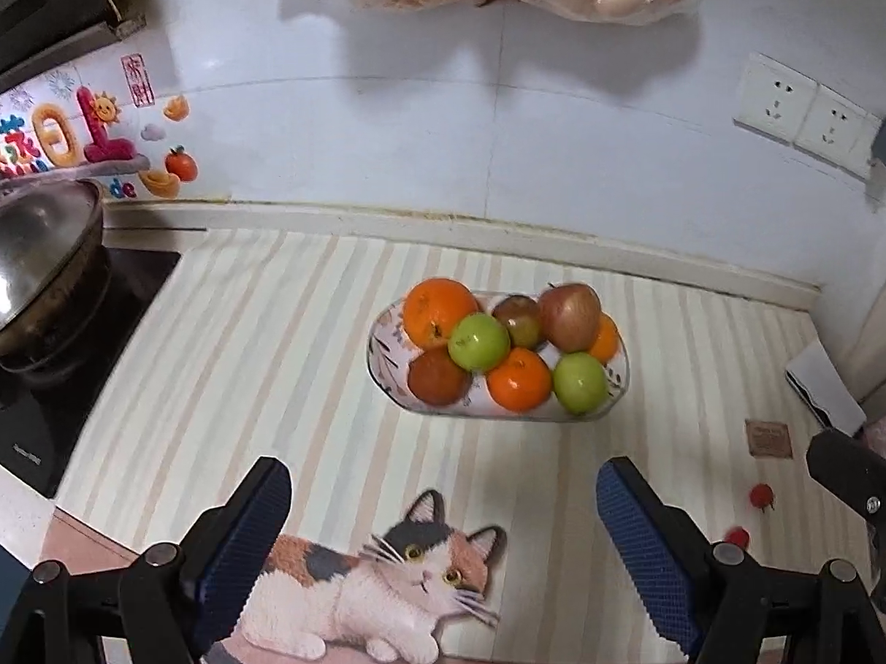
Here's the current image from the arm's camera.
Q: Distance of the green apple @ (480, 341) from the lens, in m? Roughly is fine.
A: 0.39 metres
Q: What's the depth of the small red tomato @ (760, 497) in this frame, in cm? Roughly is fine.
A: 37 centimetres
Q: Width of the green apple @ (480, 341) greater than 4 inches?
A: No
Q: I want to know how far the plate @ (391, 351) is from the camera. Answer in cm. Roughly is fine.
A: 47 centimetres
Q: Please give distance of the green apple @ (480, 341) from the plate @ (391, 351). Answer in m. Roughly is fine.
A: 0.12 metres
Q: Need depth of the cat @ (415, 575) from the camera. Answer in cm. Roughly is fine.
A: 35 centimetres
